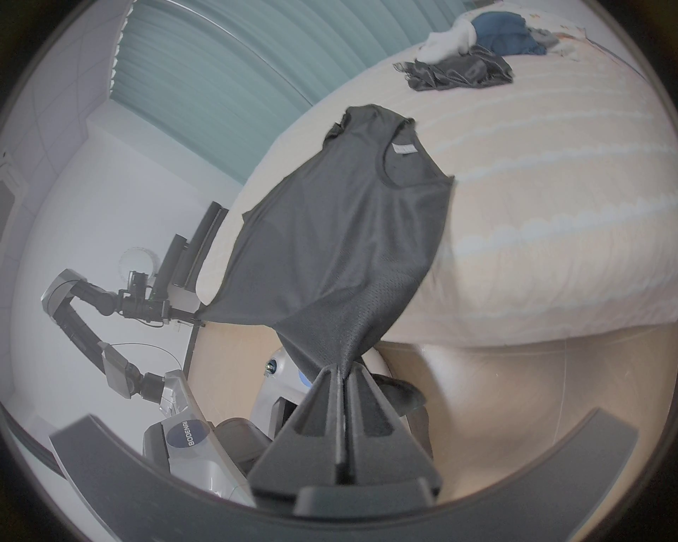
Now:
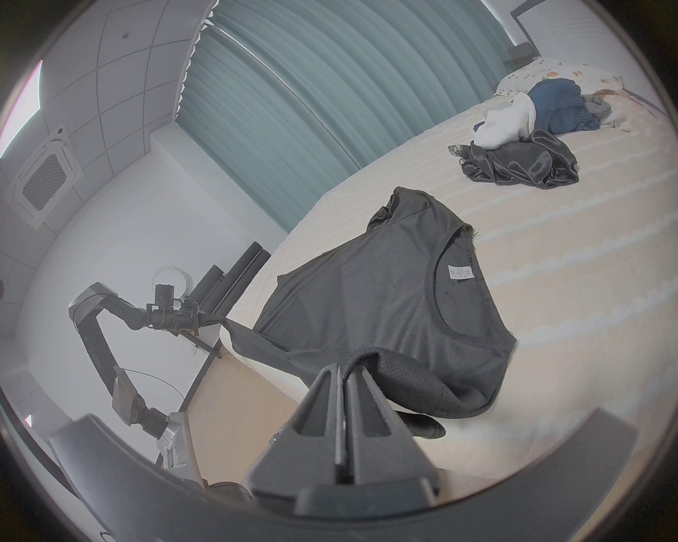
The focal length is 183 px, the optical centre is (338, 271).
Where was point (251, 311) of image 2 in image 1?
[222, 255]
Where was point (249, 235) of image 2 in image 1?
[207, 197]
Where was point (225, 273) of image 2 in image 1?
[189, 240]
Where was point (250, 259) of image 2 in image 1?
[212, 219]
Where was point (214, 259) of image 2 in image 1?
[175, 228]
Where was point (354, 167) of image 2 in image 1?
[306, 105]
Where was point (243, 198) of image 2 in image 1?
[192, 159]
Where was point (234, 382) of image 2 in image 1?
[224, 343]
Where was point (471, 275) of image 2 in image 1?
[414, 150]
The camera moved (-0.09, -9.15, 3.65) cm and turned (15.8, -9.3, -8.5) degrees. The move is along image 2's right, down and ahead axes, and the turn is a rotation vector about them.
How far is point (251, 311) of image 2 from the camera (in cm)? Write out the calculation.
Same point in image 1: (222, 255)
Lens distortion: too large to triangulate
Estimated depth ≈ 68.2 cm
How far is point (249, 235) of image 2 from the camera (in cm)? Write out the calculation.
Same point in image 1: (207, 197)
Lens distortion: too large to triangulate
Estimated depth ≈ 236.0 cm
